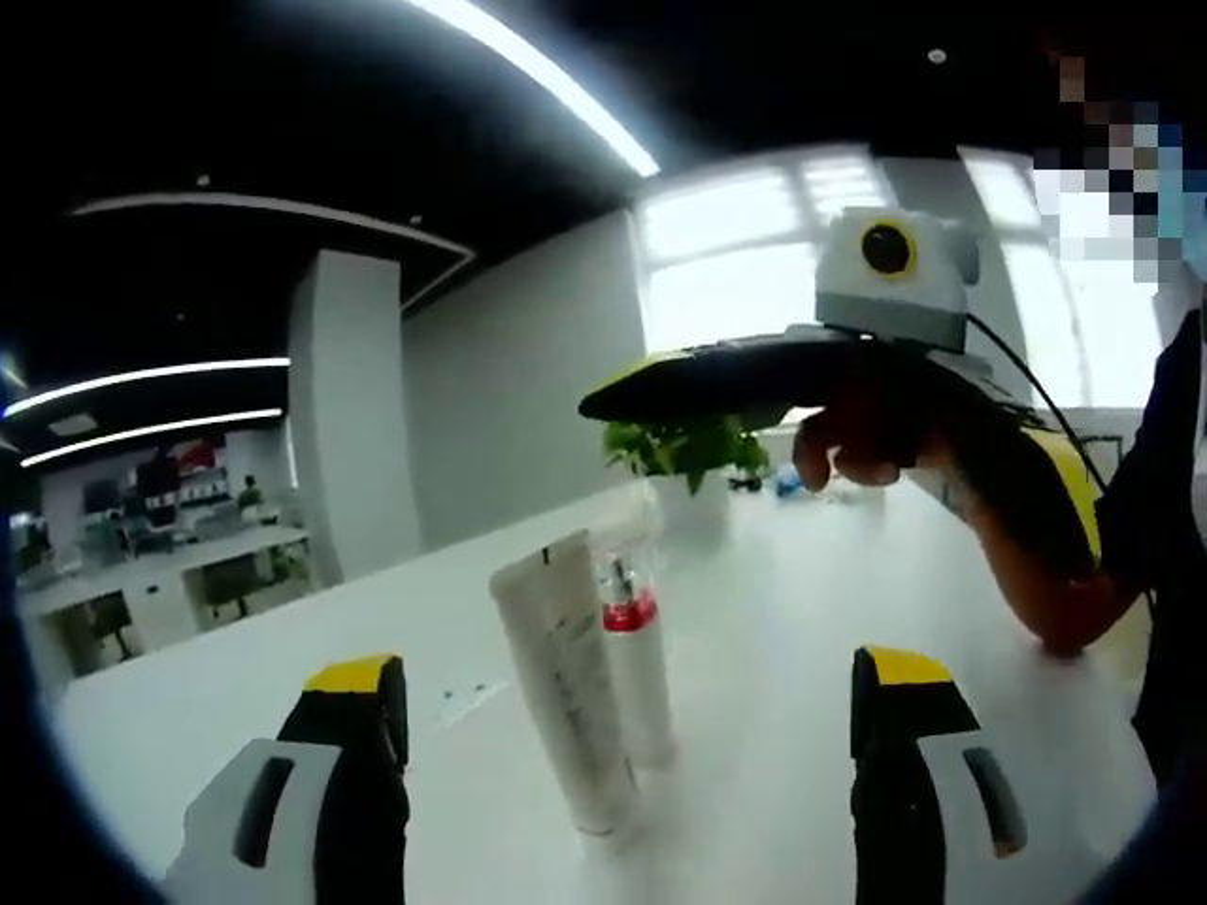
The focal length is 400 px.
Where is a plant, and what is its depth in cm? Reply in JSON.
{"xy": [693, 447], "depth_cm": 77.3}
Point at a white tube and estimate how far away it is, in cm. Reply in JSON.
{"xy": [547, 598], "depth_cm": 13.8}
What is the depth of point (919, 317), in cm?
13.0
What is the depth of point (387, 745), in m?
0.062
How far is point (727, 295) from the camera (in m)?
2.184
